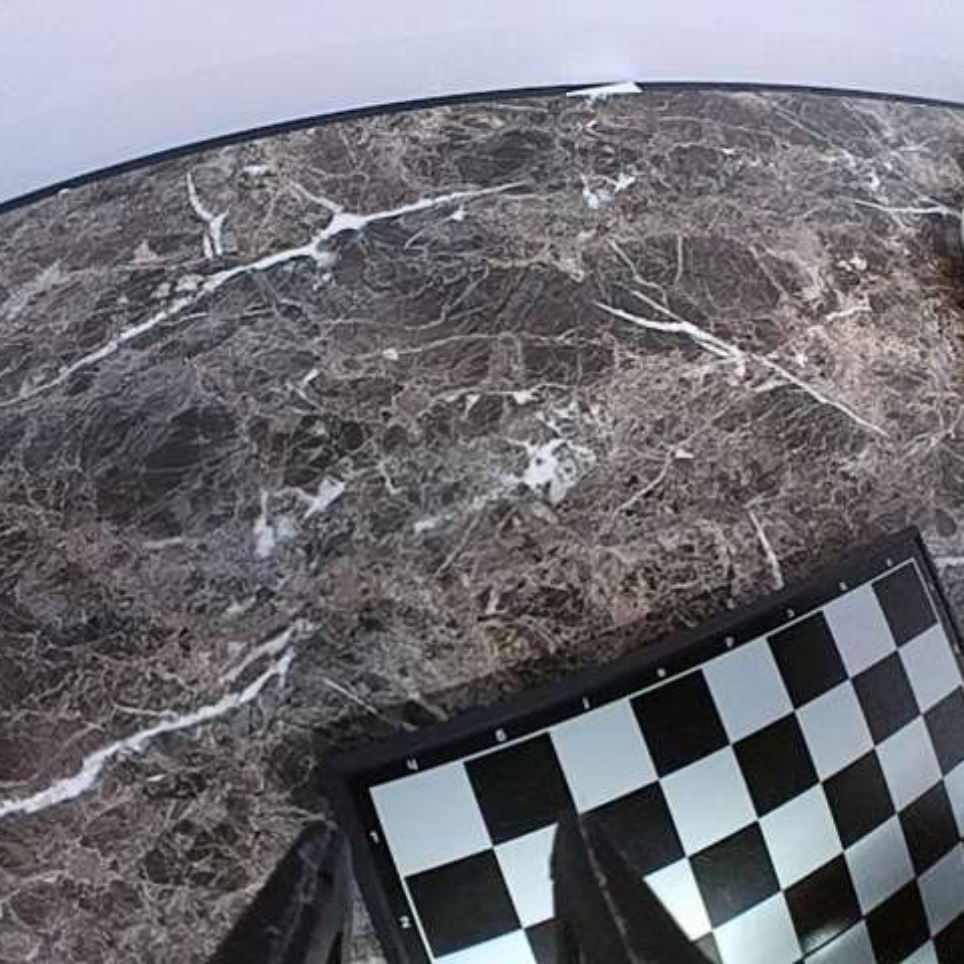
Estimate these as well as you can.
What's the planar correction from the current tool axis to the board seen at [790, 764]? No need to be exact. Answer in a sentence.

The alignment correction needed for the board seen at [790, 764] in gripper coordinates is 13 centimetres right and 10 centimetres down.

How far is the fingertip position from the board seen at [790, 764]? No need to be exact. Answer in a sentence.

The board seen at [790, 764] lies roughly 19 centimetres from the fingertips.

